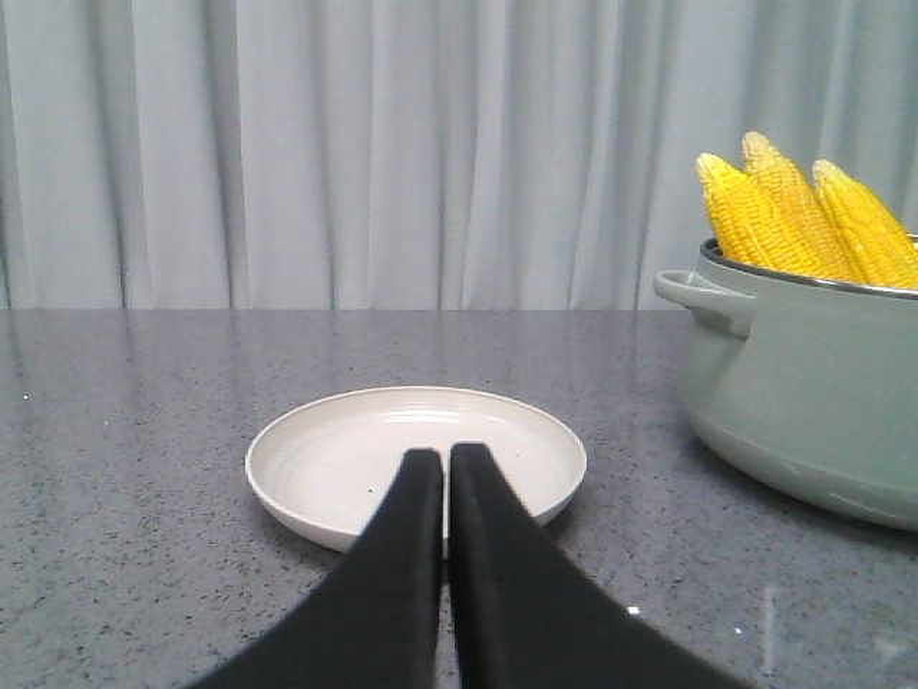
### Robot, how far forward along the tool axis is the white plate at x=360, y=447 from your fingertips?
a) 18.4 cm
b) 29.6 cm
b

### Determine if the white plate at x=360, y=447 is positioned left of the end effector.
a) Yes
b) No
a

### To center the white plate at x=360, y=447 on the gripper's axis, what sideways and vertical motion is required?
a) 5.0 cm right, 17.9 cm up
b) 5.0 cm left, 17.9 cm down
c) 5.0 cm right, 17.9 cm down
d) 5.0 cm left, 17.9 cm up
b

